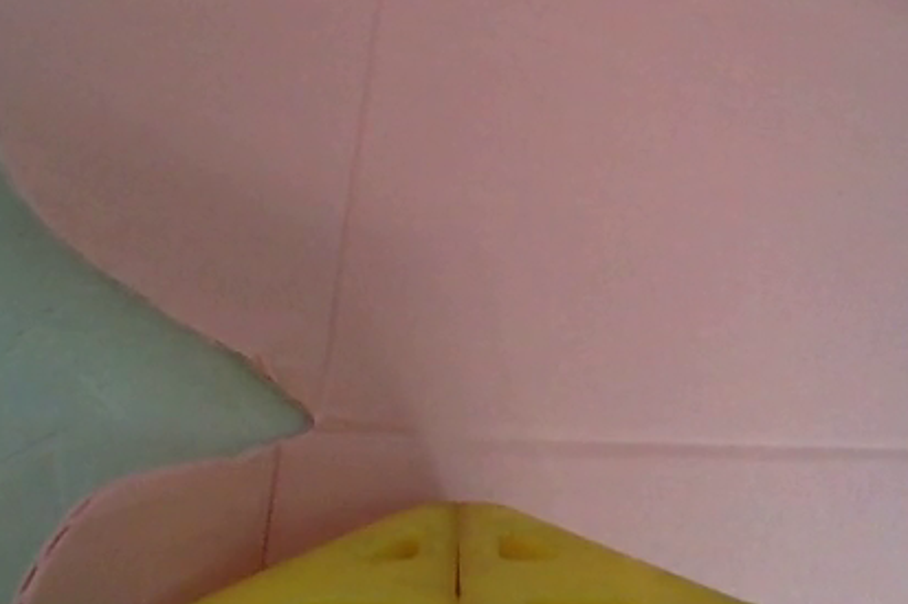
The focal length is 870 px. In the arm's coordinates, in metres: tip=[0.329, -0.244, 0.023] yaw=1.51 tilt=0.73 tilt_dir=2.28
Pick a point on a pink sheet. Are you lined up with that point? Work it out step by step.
Pink sheet: pixel (552, 71)
Spot straight below the gripper: (440, 544)
Offset right in the image ~ 0.014 m
Offset up in the image ~ 0.053 m
Image right, in the arm's axes = (cos(yaw), sin(yaw)) = (cos(1.51), sin(1.51)) = (0.061, 0.998)
Image up, in the arm's axes = (-sin(yaw), cos(yaw)) = (-0.998, 0.061)
Move = offset right * image right + offset up * image up = 0.014 * (0.061, 0.998) + 0.053 * (-0.998, 0.061) = (-0.052, 0.017) m
Goal = tip + move = (0.329, -0.244) + (-0.052, 0.017) = (0.277, -0.227) m
Distance to move = sqrt((-0.052)**2 + 0.017**2) = 0.055 m
Lined up (within 0.02 m)? 0.055 >= 0.02, so no
